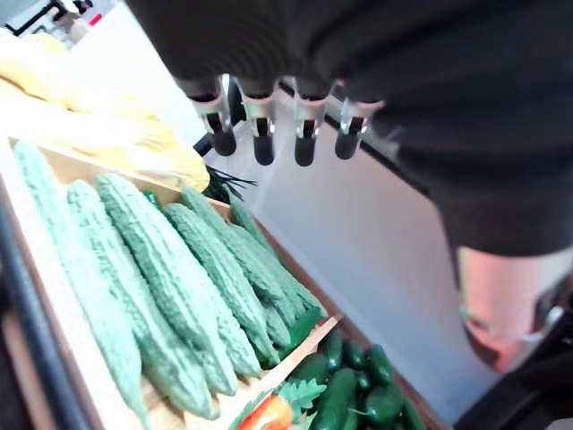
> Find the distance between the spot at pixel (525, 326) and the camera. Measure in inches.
roughly 3.9 inches
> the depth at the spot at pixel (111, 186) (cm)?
roughly 30.9 centimeters
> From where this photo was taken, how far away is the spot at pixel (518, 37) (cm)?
roughly 3.8 centimeters
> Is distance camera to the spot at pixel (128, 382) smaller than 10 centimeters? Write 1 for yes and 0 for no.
0
